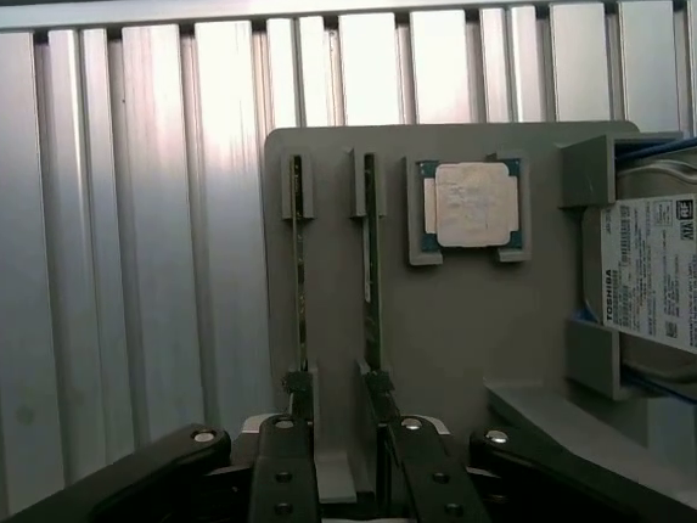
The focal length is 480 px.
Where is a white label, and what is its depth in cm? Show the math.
Position in the image: (650, 248)
Edges: (648, 198), (648, 338)
Apparent size = 338 - 198 = 140 px
Actual size ≈ 6.0 cm
Depth = focal length * actual size / apparent size = 480 * 6.0 / 140 = 20.6 cm
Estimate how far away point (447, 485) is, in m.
0.083
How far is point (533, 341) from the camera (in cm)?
25.8
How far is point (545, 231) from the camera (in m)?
0.258
